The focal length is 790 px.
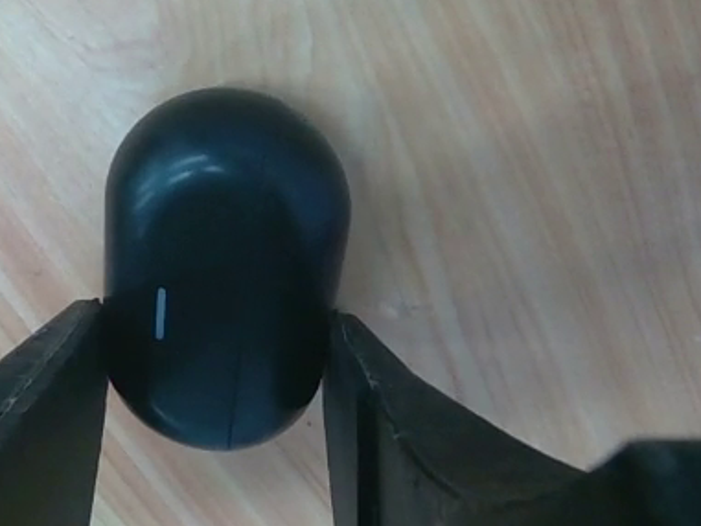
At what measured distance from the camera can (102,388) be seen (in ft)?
0.45

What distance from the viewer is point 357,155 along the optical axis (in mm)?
135

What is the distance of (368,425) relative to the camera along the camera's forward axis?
95 mm

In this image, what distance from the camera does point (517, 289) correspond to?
0.15 meters

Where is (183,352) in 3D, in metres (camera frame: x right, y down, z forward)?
(-0.027, 0.014, 0.126)

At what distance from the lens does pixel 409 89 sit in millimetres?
129

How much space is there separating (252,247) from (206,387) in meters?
0.03

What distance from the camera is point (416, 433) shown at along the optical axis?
0.09 meters

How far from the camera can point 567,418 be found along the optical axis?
6.36 inches

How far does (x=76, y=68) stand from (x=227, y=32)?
0.03 meters

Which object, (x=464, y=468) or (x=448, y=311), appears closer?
(x=464, y=468)

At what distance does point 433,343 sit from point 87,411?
0.214ft

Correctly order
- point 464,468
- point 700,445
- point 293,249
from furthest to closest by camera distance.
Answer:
point 293,249
point 464,468
point 700,445

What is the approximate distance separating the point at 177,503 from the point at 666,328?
0.11 meters

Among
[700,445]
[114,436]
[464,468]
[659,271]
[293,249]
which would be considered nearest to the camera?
[700,445]

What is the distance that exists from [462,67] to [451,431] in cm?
6.2

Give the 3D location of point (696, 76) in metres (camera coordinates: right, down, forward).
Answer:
(0.052, -0.029, 0.127)

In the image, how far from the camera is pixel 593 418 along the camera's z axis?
0.529 ft

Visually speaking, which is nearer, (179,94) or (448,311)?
(179,94)

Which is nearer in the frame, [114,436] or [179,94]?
[179,94]

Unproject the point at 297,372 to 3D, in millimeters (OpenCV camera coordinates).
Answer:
(-9, 18, 132)

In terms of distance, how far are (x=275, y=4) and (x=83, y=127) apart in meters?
0.04

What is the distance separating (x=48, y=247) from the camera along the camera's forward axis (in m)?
0.15
